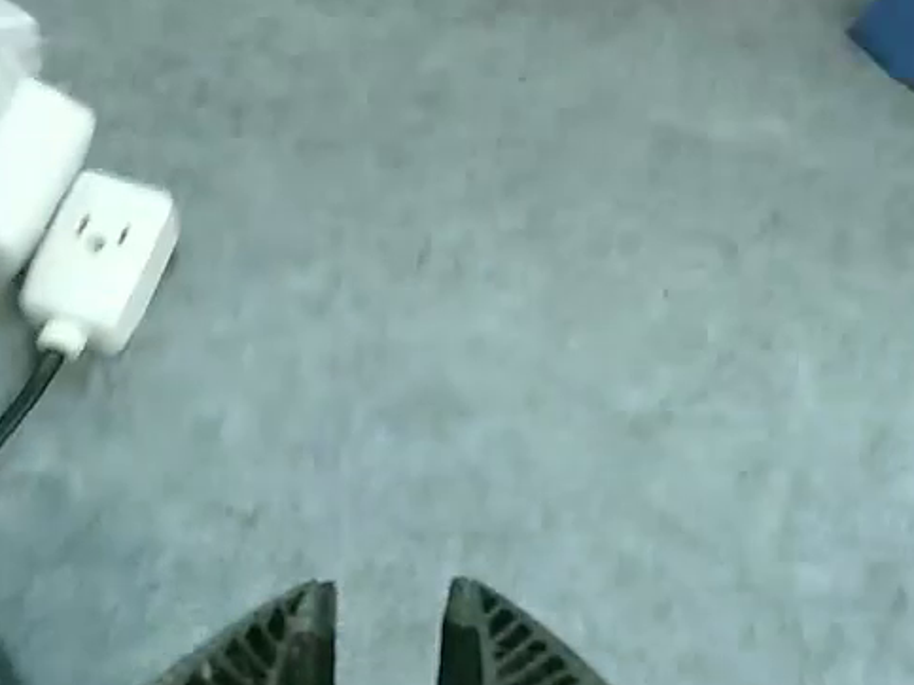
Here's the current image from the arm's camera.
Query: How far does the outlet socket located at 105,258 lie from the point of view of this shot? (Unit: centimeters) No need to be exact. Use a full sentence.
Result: The distance between the lens and the outlet socket located at 105,258 is 23 cm.
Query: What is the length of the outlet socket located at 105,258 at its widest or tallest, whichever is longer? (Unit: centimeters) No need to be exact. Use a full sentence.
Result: End to end, the outlet socket located at 105,258 spans about 4 cm.
